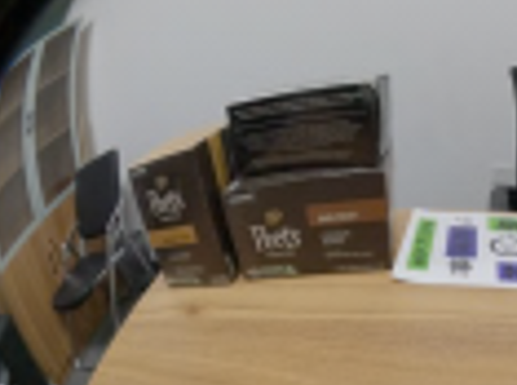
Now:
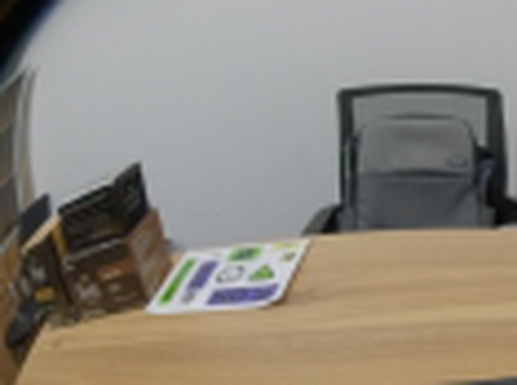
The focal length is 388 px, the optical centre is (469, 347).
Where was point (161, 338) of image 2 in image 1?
[446, 317]
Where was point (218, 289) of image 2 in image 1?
[505, 263]
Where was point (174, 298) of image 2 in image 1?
[433, 265]
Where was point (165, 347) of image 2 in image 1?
[464, 330]
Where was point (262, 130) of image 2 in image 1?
hidden
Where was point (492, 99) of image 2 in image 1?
out of view
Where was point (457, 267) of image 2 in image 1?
out of view
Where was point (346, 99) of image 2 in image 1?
out of view
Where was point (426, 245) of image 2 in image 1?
out of view
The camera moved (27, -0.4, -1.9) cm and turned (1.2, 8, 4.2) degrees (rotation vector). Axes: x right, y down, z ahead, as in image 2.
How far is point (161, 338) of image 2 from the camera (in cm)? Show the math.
In image 1: (446, 317)
Lens distortion: too large to triangulate
Depth by eye ≈ 31.5 cm
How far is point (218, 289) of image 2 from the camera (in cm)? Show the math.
In image 1: (505, 263)
Lens distortion: too large to triangulate
Depth by eye ≈ 37.8 cm
